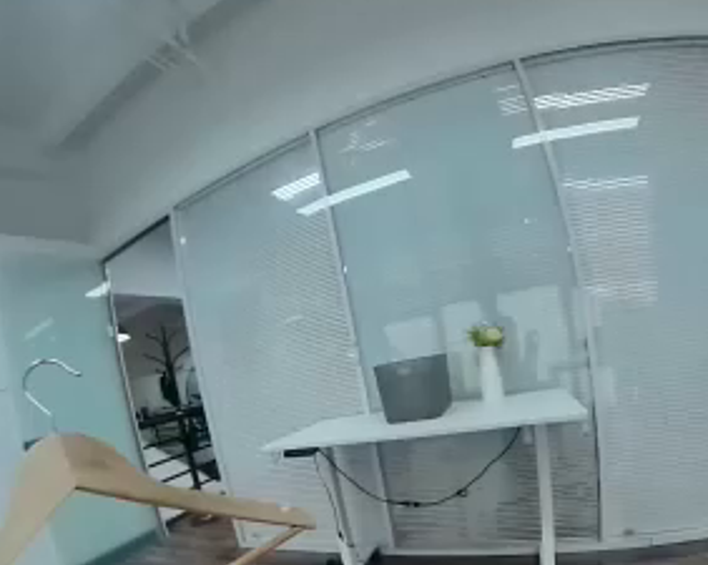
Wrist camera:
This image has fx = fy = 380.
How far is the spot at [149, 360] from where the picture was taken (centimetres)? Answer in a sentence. The spot at [149, 360] is at a depth of 295.2 cm.
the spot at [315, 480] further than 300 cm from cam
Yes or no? no
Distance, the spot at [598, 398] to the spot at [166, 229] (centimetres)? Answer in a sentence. The straight-line distance between the spot at [598, 398] and the spot at [166, 229] is 294.3 cm.
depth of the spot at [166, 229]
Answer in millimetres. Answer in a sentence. The distance between the lens and the spot at [166, 229] is 2782 mm.
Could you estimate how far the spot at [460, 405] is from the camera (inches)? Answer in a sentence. The range from the camera to the spot at [460, 405] is 60.4 in.
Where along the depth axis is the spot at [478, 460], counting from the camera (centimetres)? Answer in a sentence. Measured from the camera, the spot at [478, 460] is 161.1 cm away.
